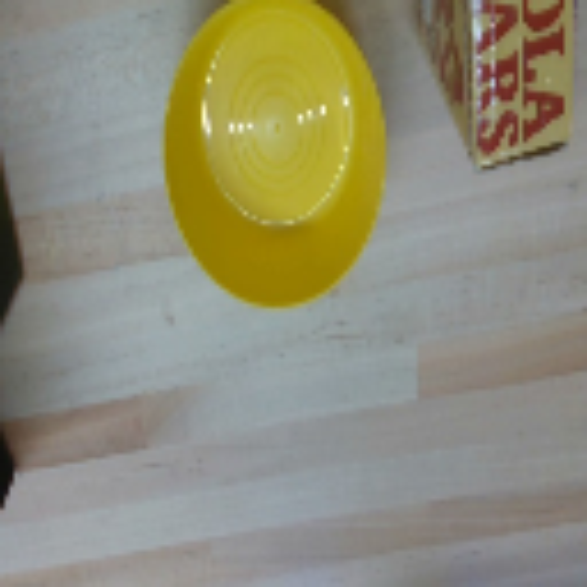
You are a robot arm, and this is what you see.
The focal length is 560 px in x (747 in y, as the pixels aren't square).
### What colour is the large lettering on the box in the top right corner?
The large lettering is red.

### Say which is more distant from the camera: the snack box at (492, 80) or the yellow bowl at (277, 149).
yellow bowl

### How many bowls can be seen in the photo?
One

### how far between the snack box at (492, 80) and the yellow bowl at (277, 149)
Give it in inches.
5.6

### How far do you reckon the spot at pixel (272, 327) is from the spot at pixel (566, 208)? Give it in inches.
7.1

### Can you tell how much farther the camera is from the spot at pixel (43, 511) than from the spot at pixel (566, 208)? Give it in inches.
2.8

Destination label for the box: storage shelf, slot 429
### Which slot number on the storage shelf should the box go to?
Slot 429

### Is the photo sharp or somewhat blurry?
Somewhat blurry

